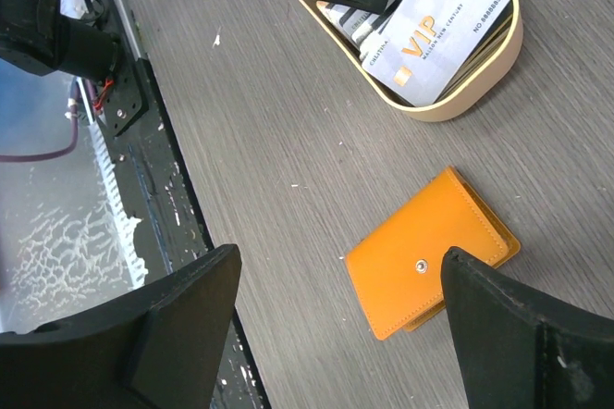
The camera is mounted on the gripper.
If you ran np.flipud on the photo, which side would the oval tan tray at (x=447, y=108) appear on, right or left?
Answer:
right
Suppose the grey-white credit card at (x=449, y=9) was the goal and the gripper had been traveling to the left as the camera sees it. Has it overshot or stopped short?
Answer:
overshot
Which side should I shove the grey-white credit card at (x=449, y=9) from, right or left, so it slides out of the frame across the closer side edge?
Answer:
left
